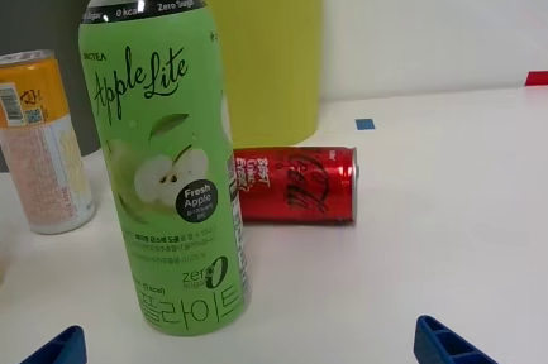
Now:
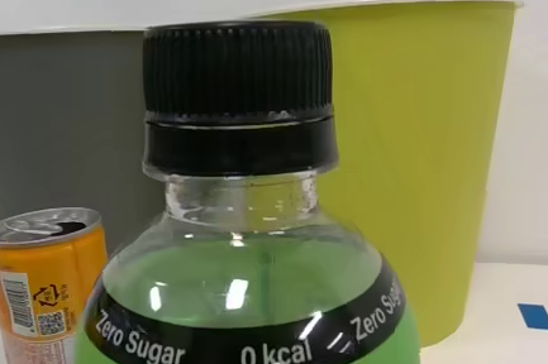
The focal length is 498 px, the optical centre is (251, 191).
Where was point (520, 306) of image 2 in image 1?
[356, 120]
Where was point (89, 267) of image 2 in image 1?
[52, 80]
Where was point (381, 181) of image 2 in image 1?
[244, 26]
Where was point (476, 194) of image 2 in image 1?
[313, 35]
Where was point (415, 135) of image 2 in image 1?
out of view
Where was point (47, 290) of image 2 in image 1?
[28, 93]
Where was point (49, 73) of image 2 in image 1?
out of view
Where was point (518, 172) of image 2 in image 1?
[358, 29]
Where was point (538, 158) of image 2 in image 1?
[371, 17]
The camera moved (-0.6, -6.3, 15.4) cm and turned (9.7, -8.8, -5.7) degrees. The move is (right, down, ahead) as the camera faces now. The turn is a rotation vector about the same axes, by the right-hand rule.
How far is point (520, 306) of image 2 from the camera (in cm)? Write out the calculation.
Match in image 1: (356, 120)
Lens distortion: small
Without the rotation = (356, 120) rotated by (-9.7, 8.8, 5.7) degrees = (441, 219)
Disparity in y = 219 − 306 = -87 px
Pixels from centre = 219 − 191 = 28 px
Depth = (focal length × move down − pixels from centre × move ahead) ÷ disparity = (498 × (-6.3) − 28 × 15.4) ÷ (-87) = (-3137.4 − 431.2) ÷ (-87) = -3568.6 ÷ (-87) = 41.0 cm
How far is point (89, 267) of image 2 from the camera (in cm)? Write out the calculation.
Match in image 1: (52, 80)
Lens distortion: small
Without the rotation = (52, 80) rotated by (-9.7, 8.8, 5.7) degrees = (147, 155)
Disparity in y = 155 − 267 = -112 px
Pixels from centre = 155 − 191 = -36 px
Depth = (focal length × move down − pixels from centre × move ahead) ÷ disparity = (498 × (-6.3) − (-36) × 15.4) ÷ (-112) = (-3137.4 − (-554.4)) ÷ (-112) = -2583 ÷ (-112) = 23.1 cm
